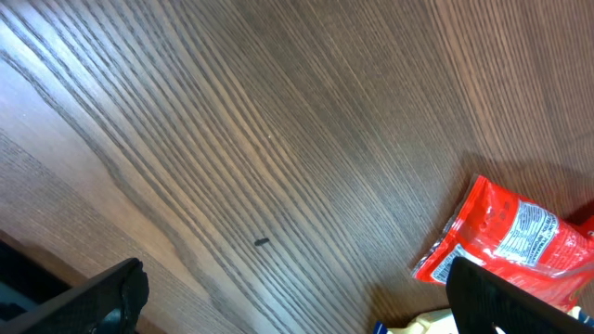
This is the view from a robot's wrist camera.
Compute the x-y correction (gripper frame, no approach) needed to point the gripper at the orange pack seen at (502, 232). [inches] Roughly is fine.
Right 6 inches; down 3 inches.
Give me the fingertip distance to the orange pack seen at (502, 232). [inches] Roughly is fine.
Approx. 9 inches.
